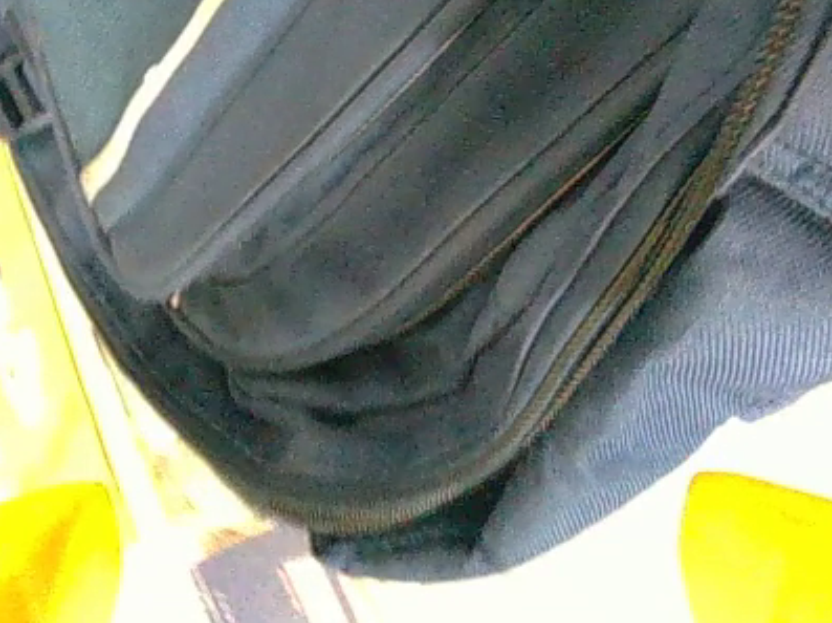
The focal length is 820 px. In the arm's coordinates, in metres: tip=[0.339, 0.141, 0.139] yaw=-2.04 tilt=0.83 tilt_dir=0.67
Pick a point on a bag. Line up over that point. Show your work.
Bag: pixel (501, 93)
Where the gripper would land: (648, 387)
Gap right in the image ≈ -0.035 m
Gap up in the image ≈ 0.049 m
Image right, in the arm's axes = (cos(yaw), sin(yaw)) = (cos(-2.04), sin(-2.04)) = (-0.452, -0.892)
Image up, in the arm's axes = (-sin(yaw), cos(yaw)) = (0.892, -0.452)
Move = gap right × image right + gap up × image up = -0.035 × (-0.452, -0.892) + 0.049 × (0.892, -0.452) = (0.060, 0.009) m
Goal = tip + move = (0.339, 0.141) + (0.060, 0.009) = (0.399, 0.150) m
Distance to move = √(0.060² + 0.009²) = 0.061 m
Lined up already (within 0.02 m)? 0.061 ≥ 0.02, so no
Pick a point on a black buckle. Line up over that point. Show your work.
Black buckle: pixel (17, 112)
Where the gripper would land: (648, 387)
Gap right in the image ≈ -0.270 m
Gap up in the image ≈ 0.047 m
Image right, in the arm's axes = (cos(yaw), sin(yaw)) = (cos(-2.04), sin(-2.04)) = (-0.452, -0.892)
Image up, in the arm's axes = (-sin(yaw), cos(yaw)) = (0.892, -0.452)
Move = gap right × image right + gap up × image up = -0.270 × (-0.452, -0.892) + 0.047 × (0.892, -0.452) = (0.164, 0.220) m
Goal = tip + move = (0.339, 0.141) + (0.164, 0.220) = (0.503, 0.361) m
Distance to move = √(0.164² + 0.220²) = 0.274 m
Lined up already (within 0.02 m)? 0.274 ≥ 0.02, so no
